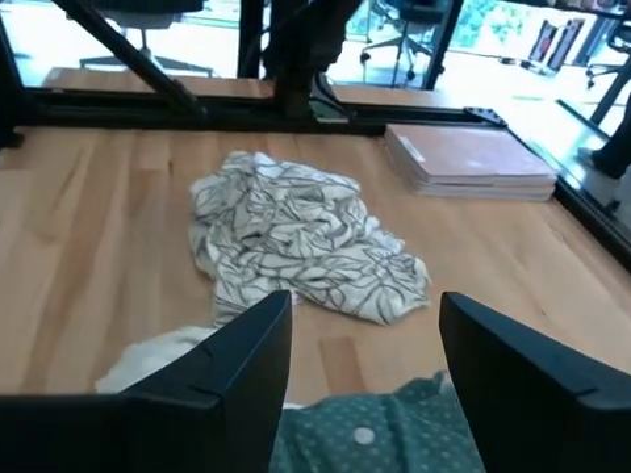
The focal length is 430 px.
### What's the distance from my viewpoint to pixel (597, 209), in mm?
566

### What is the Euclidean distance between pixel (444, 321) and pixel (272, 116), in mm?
575

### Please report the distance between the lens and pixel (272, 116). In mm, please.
635

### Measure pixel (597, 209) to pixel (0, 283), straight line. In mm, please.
690

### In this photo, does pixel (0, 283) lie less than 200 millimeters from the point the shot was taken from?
No

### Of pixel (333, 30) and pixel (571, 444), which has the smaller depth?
pixel (571, 444)

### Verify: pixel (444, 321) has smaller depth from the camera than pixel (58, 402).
No

